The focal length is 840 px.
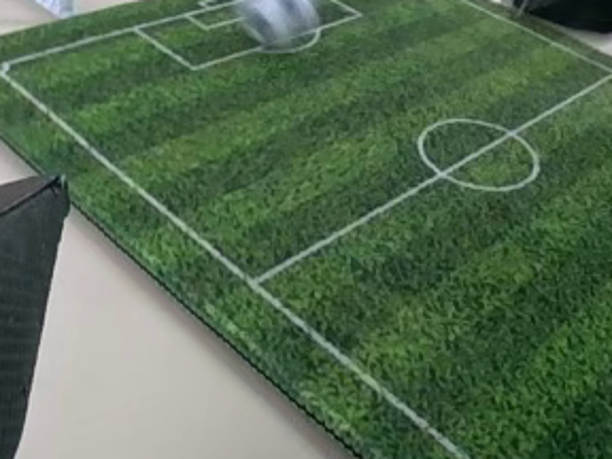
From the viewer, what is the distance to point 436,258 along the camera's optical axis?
0.20m

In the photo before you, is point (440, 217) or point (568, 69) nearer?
point (440, 217)

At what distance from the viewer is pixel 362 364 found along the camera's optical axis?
17.0 centimetres

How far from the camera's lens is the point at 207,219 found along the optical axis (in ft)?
0.65

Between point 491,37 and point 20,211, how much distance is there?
0.812 feet

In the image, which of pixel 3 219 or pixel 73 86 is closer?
pixel 3 219

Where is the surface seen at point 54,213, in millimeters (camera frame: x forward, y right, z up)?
(98, -29, 2)

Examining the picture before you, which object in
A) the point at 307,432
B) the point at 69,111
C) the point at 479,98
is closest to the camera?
the point at 307,432

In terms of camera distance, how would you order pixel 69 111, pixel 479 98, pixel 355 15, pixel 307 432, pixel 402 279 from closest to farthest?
pixel 307 432 → pixel 402 279 → pixel 69 111 → pixel 479 98 → pixel 355 15

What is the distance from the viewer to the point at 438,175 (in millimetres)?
228

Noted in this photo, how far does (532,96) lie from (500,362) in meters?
0.12

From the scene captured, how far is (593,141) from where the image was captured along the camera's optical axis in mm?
255

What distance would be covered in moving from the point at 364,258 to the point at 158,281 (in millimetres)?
48

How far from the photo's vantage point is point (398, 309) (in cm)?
18.4

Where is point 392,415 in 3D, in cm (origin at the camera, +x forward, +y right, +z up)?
(16.1, 1.6, -3.5)

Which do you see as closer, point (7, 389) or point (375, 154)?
point (7, 389)

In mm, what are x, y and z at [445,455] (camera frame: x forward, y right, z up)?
(155, 25, -41)

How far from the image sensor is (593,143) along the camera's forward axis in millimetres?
254

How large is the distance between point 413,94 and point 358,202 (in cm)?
6.3

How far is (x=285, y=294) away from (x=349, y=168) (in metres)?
0.05

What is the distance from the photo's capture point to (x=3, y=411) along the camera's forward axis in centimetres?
8.2

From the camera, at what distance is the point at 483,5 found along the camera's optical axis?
12.81 inches

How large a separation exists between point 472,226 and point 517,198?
0.02 meters
